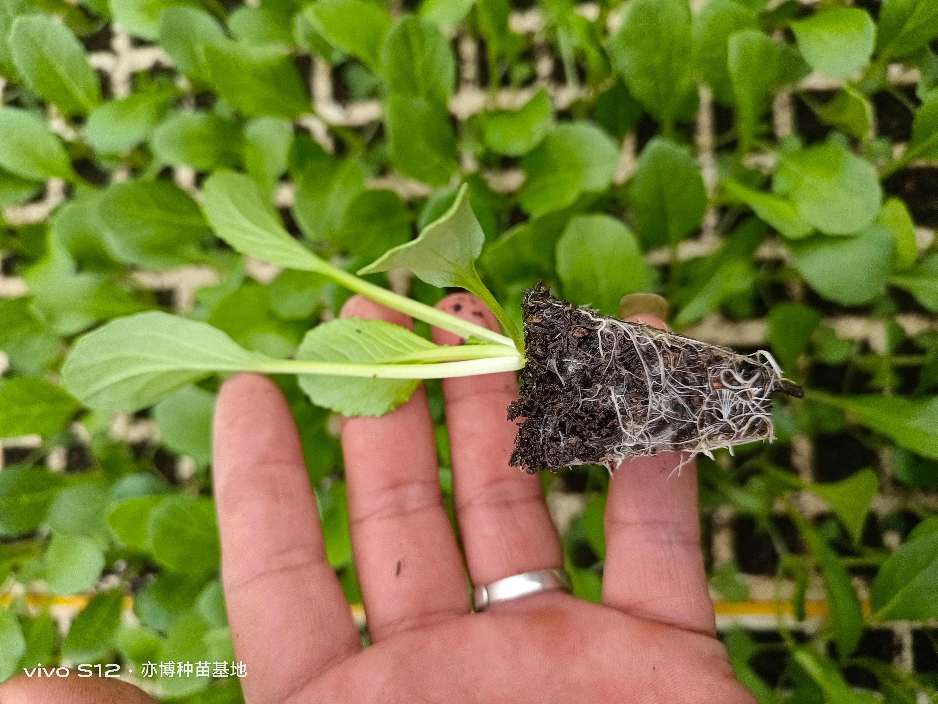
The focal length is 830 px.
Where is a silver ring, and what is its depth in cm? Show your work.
Pixel: (520, 587)
Edge pixels: (472, 598), (569, 575)
Apparent size = √((569 − 472)² + (598 − 575)²) = 100 px
True size ≈ 2.2 cm
Distance = focal length × true size / apparent size = 830 × 2.2 / 100 = 18.3 cm
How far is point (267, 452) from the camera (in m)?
0.18
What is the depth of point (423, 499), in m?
0.19
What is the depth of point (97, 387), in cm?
18.3
